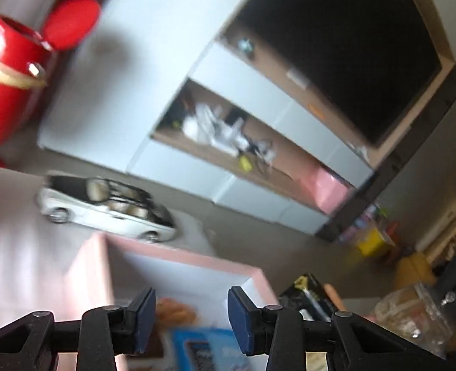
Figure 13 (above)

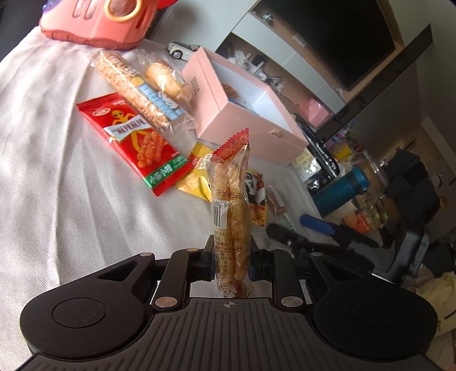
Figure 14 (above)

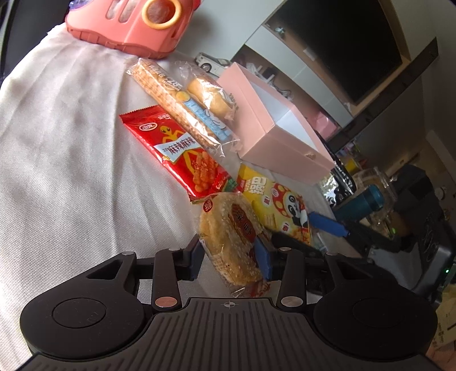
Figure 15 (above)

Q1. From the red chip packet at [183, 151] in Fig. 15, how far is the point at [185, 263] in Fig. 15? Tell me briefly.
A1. About 131 mm, straight-line.

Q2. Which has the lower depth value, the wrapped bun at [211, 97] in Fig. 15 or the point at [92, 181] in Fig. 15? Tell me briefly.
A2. Going with the point at [92, 181] in Fig. 15.

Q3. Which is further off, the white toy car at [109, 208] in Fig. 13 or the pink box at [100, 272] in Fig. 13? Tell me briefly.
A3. It would be the white toy car.

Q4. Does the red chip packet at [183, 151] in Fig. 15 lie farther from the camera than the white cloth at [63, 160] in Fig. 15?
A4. Yes.

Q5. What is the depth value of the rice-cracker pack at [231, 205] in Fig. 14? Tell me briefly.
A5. It's roughly 99 mm from the lens.

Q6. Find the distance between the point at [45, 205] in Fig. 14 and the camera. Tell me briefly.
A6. Looks like 114 mm.

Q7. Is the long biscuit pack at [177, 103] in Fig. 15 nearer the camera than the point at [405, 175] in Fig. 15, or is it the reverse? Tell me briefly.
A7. The nearer one is the long biscuit pack at [177, 103] in Fig. 15.

